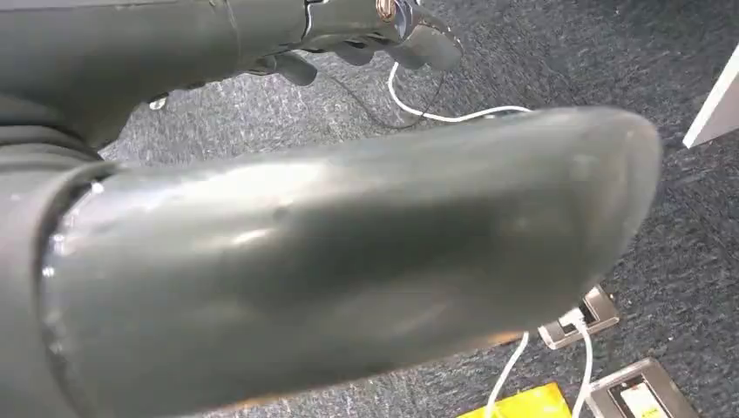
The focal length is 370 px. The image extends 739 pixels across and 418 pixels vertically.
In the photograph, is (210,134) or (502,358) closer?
(502,358)

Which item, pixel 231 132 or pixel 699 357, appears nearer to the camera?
pixel 699 357

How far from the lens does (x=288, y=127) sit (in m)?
0.881

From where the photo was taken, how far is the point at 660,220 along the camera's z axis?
583 millimetres

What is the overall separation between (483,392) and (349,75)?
72.6 cm

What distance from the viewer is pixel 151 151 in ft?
3.159

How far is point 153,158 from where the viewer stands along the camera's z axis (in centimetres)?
95.1

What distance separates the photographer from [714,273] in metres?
0.540

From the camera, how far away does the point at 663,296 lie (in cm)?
54.6

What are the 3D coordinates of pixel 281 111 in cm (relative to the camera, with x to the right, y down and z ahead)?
(-23.1, -24.2, 90.9)

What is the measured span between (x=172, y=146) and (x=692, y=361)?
3.679ft

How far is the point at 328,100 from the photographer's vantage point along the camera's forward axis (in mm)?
883

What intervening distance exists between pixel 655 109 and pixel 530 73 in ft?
0.749

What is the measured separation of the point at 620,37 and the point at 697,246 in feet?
1.411

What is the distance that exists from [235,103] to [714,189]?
1.001m

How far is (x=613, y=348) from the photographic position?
53.8 centimetres

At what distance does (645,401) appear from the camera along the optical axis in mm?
506

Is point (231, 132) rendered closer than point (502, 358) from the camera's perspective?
No

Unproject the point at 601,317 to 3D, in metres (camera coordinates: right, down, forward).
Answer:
(0.337, 0.159, 0.553)

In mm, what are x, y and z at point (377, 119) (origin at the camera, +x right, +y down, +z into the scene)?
(4, -201, 822)

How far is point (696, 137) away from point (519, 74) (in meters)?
0.318
